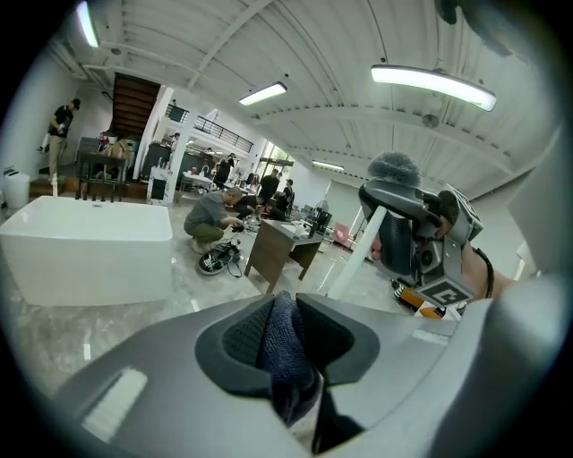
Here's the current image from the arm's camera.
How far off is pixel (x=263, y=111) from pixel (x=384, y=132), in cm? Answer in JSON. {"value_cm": 267.2}
